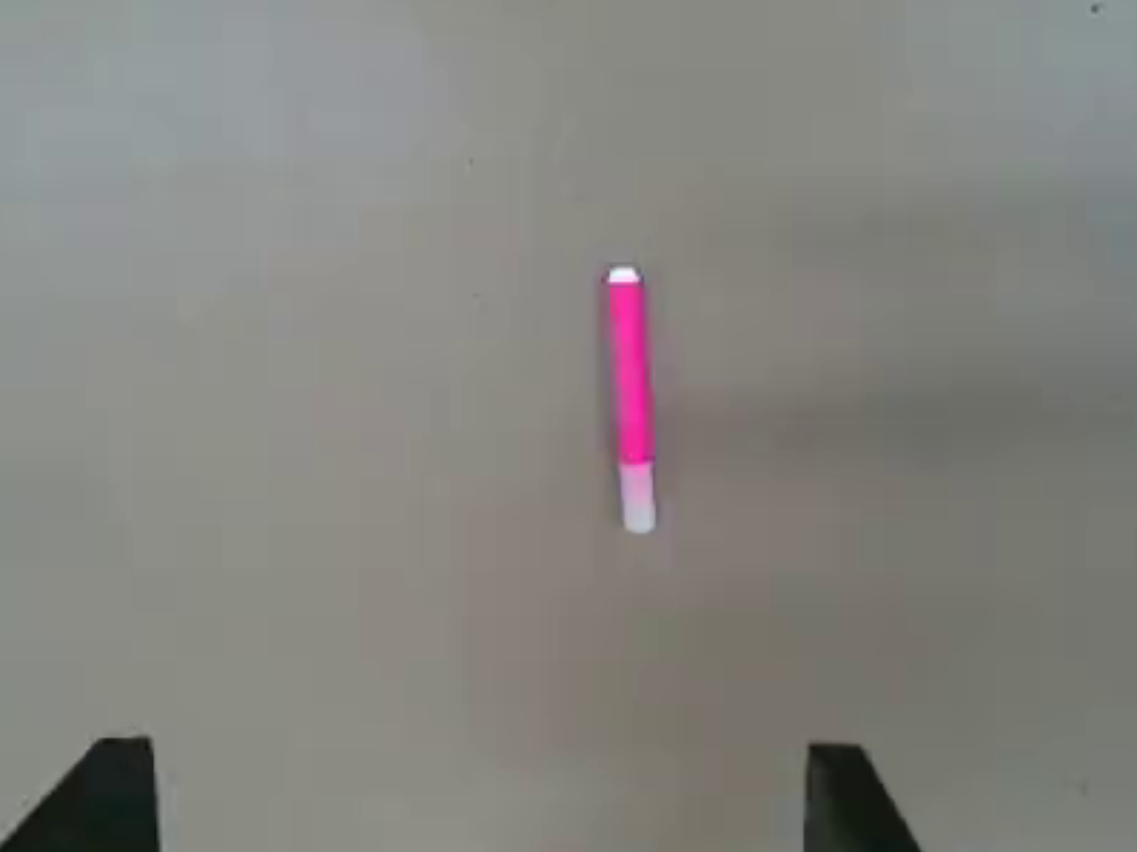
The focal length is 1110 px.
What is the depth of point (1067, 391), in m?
0.553
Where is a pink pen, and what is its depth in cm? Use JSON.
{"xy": [628, 400], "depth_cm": 54.7}
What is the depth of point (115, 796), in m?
0.128
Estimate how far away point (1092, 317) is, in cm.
54.4
